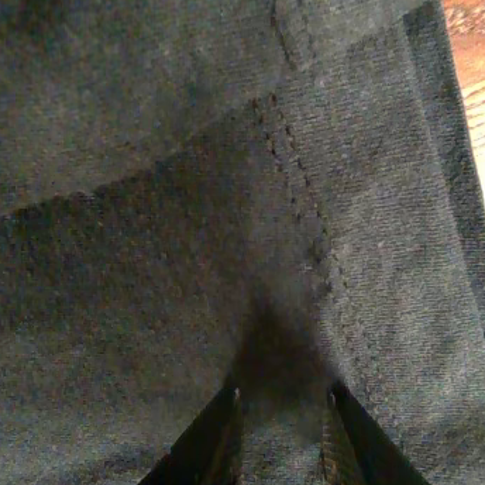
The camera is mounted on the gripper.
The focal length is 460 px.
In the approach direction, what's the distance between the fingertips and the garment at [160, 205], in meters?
0.009 meters.
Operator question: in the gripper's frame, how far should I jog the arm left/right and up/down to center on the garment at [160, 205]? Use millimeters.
It's 23 millimeters to the left and 42 millimeters up.
